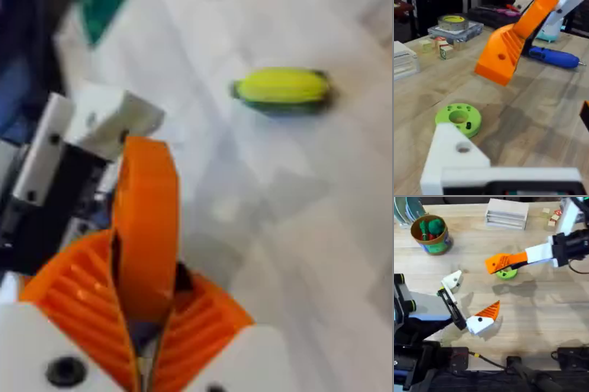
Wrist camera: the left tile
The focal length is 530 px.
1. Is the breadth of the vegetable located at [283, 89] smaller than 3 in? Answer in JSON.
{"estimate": true}
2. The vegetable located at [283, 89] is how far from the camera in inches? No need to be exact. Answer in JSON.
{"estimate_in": 16}
